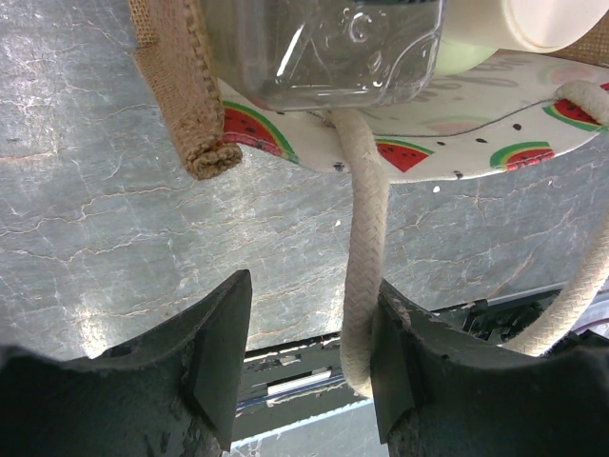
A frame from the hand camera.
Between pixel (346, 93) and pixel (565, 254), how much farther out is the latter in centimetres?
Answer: about 40.6 cm
